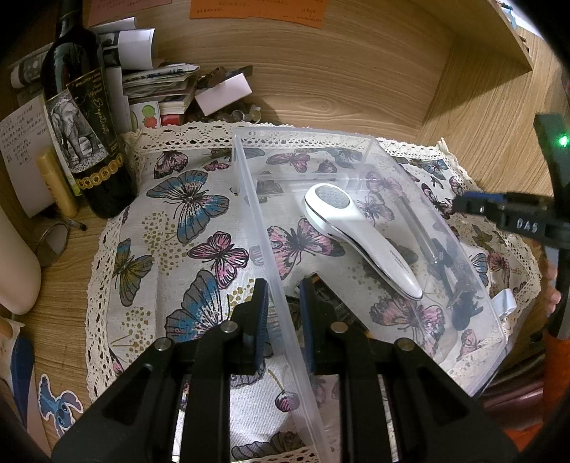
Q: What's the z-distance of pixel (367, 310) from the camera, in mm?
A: 170 millimeters
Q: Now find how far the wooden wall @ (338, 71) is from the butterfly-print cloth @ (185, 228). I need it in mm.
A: 360 millimeters
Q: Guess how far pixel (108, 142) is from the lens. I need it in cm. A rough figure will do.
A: 15 centimeters
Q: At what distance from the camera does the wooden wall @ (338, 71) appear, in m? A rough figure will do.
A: 0.31 meters
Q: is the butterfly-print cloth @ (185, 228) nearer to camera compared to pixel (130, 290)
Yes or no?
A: no
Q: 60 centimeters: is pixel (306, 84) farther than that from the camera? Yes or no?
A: no
